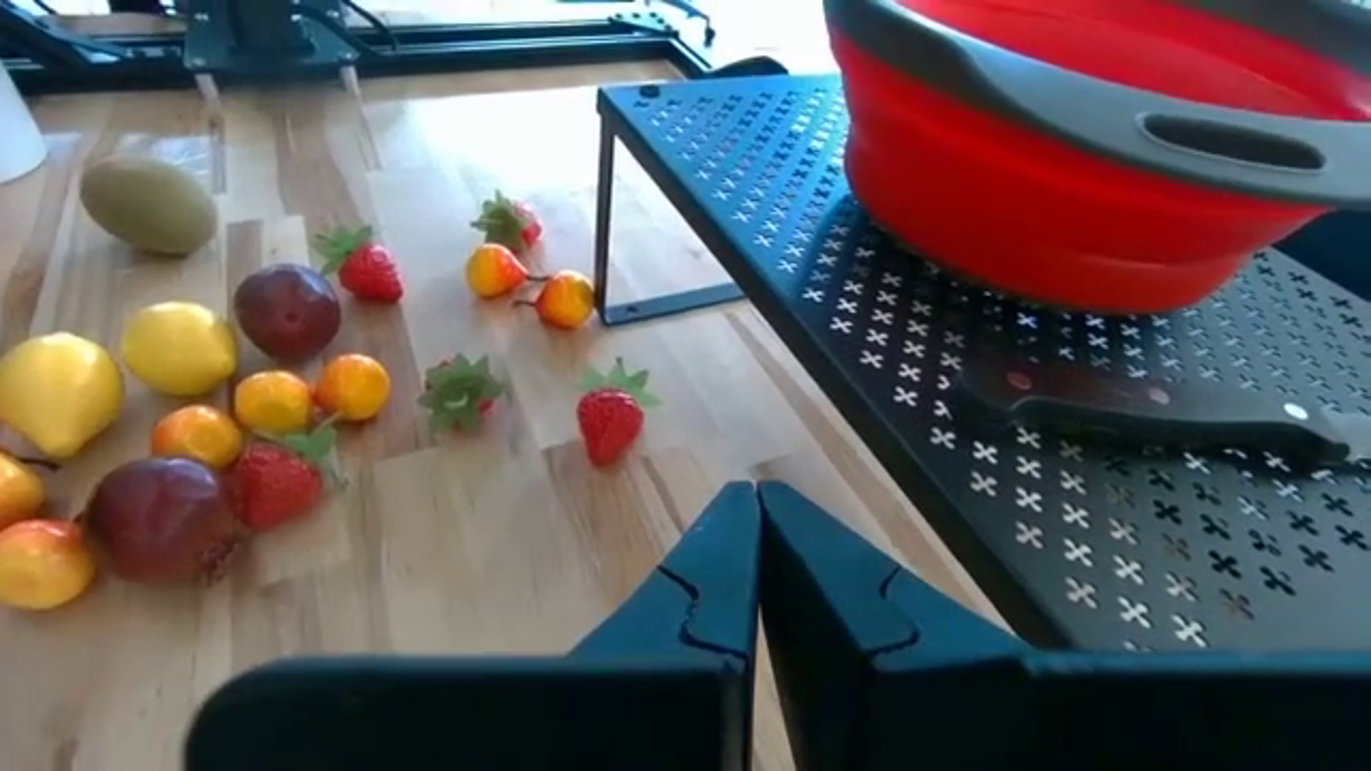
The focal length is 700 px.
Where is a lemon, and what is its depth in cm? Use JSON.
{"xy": [178, 350], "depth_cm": 31.3}
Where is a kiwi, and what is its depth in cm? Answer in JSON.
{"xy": [144, 200], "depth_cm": 38.3}
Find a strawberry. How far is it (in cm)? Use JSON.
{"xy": [358, 260], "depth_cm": 38.7}
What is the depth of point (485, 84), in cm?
63.7
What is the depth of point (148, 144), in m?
0.50
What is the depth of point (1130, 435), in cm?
18.0
